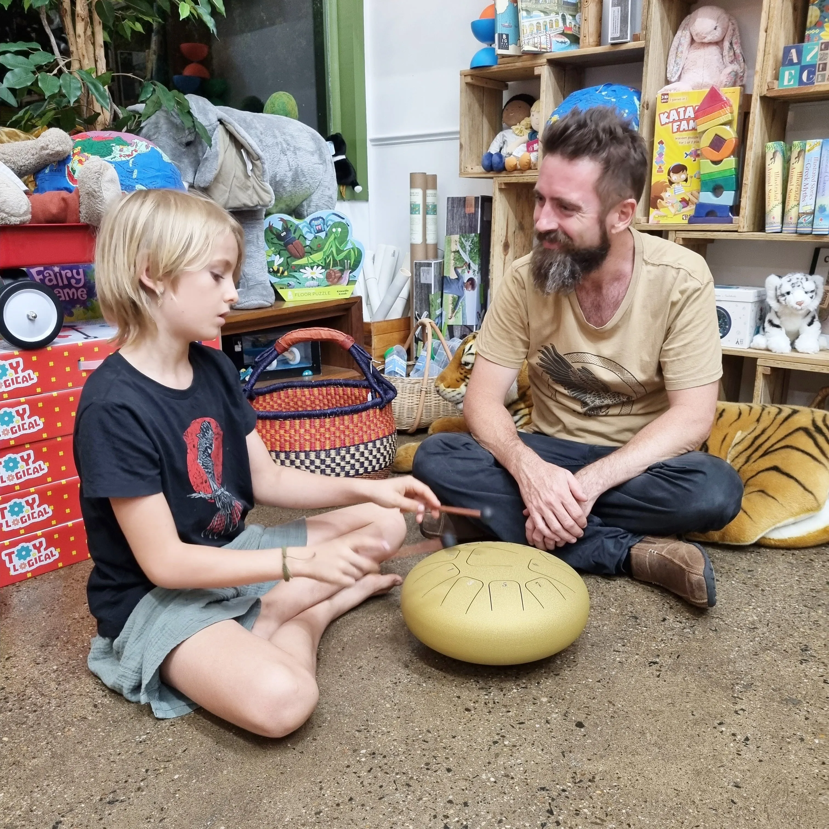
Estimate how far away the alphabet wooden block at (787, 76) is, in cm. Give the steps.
Edge pixels: (788, 65), (788, 88)
Physical size ≈ 6.1 cm
Apparent size = 88 - 65 = 23 px
Focal length ≈ 750 px
Depth = focal length × physical size / apparent size = 750 × 6.1 / 23 = 198.9 cm
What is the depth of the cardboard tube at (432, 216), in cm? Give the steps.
Edge pixels: (432, 174), (431, 259)
Physical size ≈ 33.1 cm
Apparent size = √((432 - 431)² + (259 - 174)²) = 85 px
Depth = focal length × physical size / apparent size = 750 × 33.1 / 85 = 292.1 cm
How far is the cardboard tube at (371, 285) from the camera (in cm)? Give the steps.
Edge pixels: (365, 252), (375, 319)
Physical size ≈ 27.7 cm
Apparent size = √((375 - 365)² + (319 - 252)²) = 68 px
Depth = focal length × physical size / apparent size = 750 × 27.7 / 68 = 305.5 cm
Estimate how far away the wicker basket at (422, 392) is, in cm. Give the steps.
Edge pixels: (412, 328), (429, 425)
Physical size ≈ 31.8 cm
Apparent size = √((429 - 412)² + (425 - 328)²) = 98 px
Depth = focal length × physical size / apparent size = 750 × 31.8 / 98 = 243.4 cm
